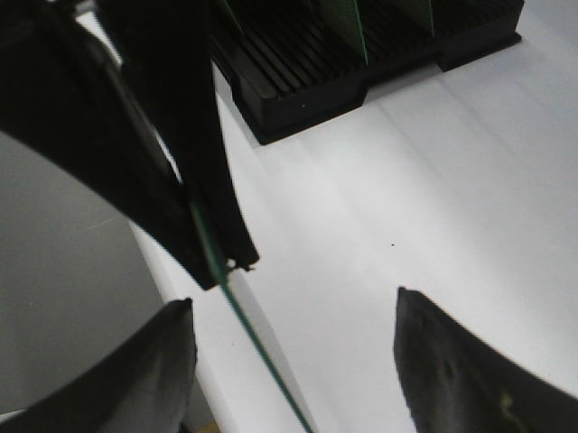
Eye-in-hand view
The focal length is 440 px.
Pixel (50, 157) is how far from the camera? Pixel (50, 157) sits about 82 millimetres away.
Quick one: depth of pixel (316, 335)? I'd say 261 millimetres.
Camera distance of pixel (425, 200)? 316 millimetres from the camera.
What depth does the camera see pixel (500, 313) at? It's 274 millimetres away.
Q: distance between pixel (53, 119) and pixel (238, 217)? I get 42 millimetres.
